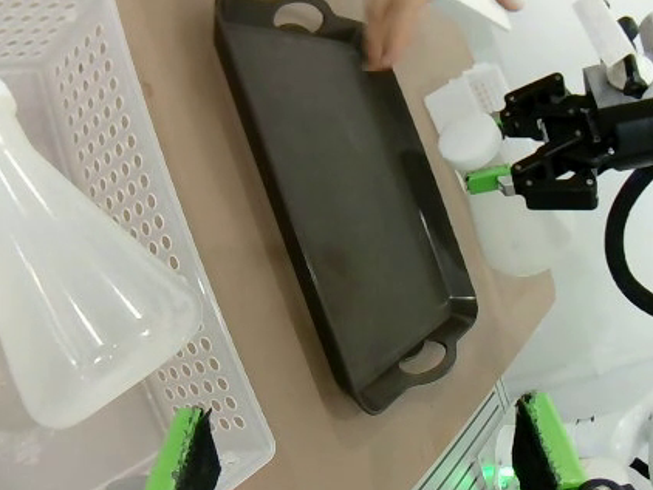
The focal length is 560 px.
the spot at 435,354 range from camera (metres): 0.59
sensor-to-spot at 463,483 distance (metres): 0.86
depth reading for the spot at 27,316 (metres): 0.23
farther of the spot at 192,79 and the spot at 403,368: spot at 403,368
lens-to-spot at 107,204 distance (metres): 0.32
straight-line distance the spot at 463,483 to the spot at 192,79 (metres): 0.76
depth at the spot at 212,224 (metres): 0.41
